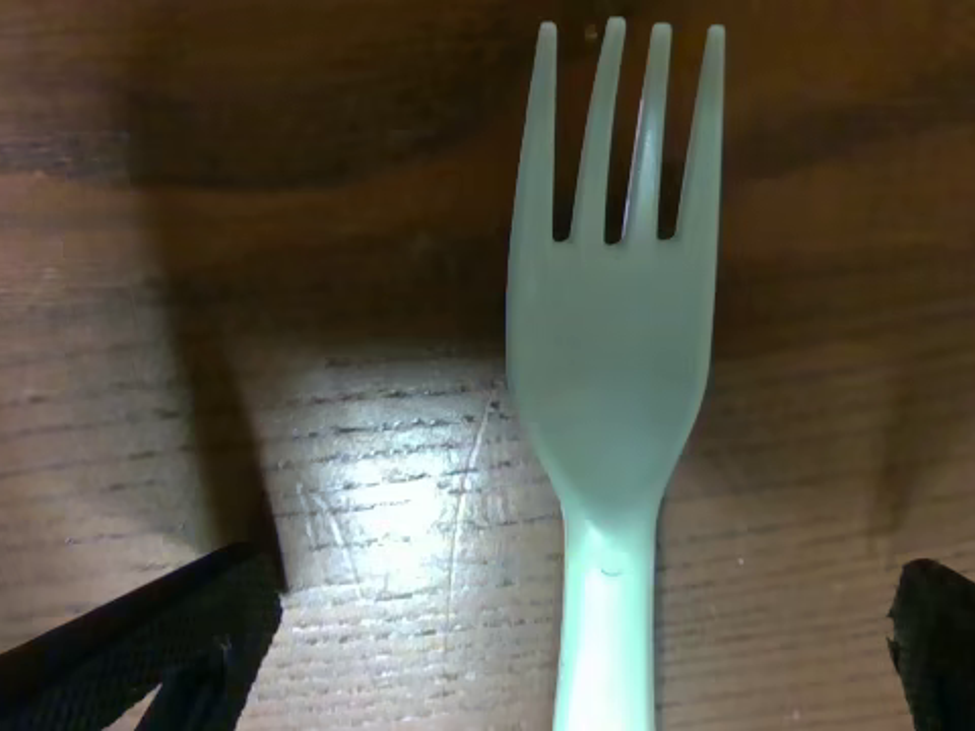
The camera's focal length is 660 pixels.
The up/down offset of the fork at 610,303 from the tool axis, in the end effector's frame, is 4.3 centimeters up.
For the fingertips to be even with the fork, the arm must advance 0.7 centimeters.
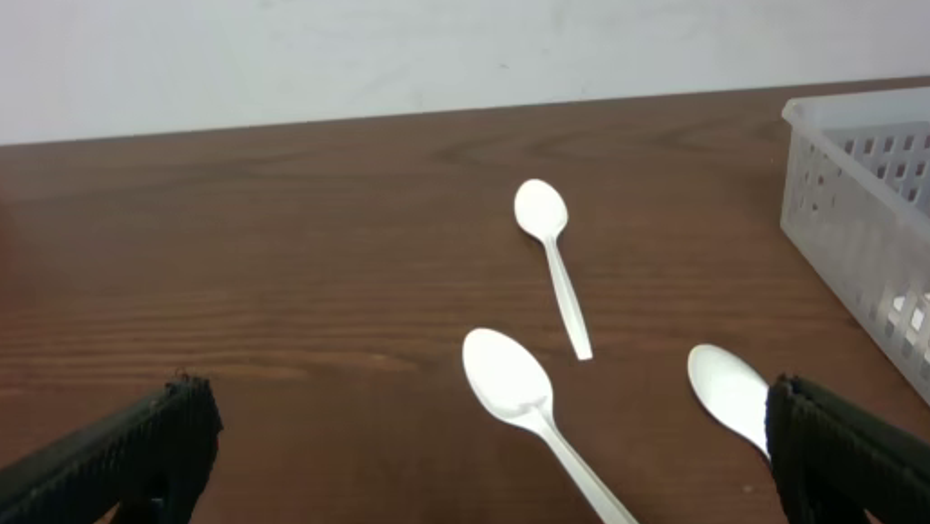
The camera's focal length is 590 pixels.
For the fingertips to be even with the white plastic spoon at 730,389, the arm must advance 14.8 centimeters.
